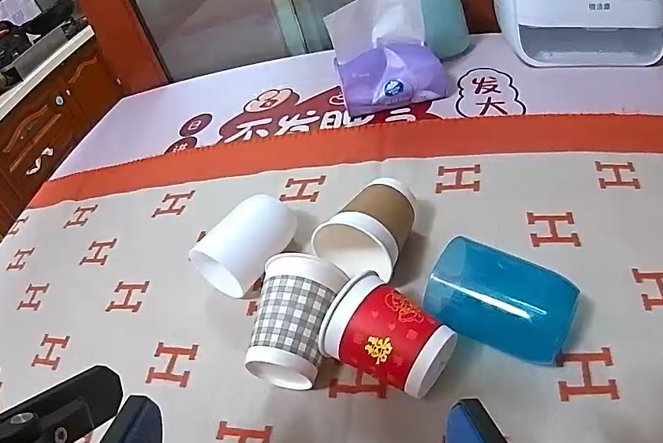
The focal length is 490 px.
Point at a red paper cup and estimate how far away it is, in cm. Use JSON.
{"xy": [376, 330], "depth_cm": 32.5}
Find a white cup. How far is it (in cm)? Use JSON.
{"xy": [258, 230], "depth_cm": 45.2}
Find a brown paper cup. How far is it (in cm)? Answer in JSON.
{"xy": [367, 234], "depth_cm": 38.1}
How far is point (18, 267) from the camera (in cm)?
64.5
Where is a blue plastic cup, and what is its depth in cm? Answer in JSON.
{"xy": [494, 298], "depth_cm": 32.1}
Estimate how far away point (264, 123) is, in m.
0.689
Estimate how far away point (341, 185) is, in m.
0.539
